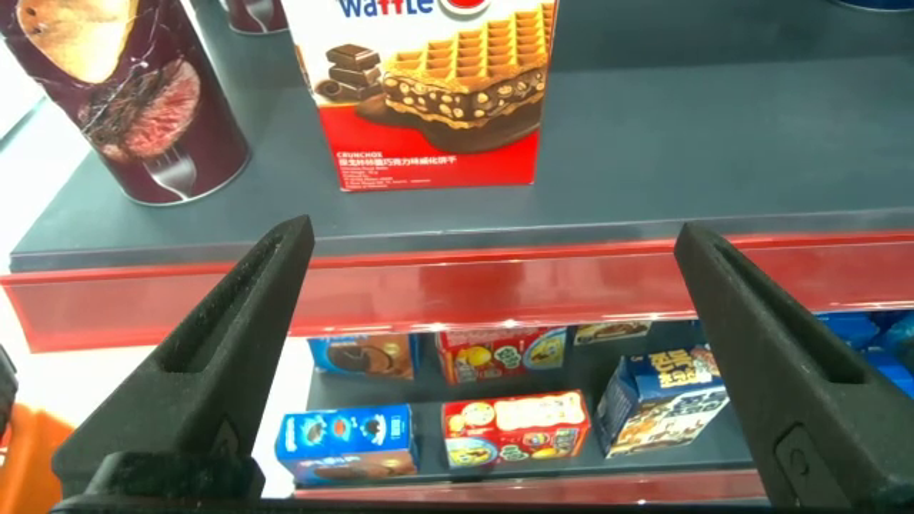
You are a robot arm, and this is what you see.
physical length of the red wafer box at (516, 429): 145mm.
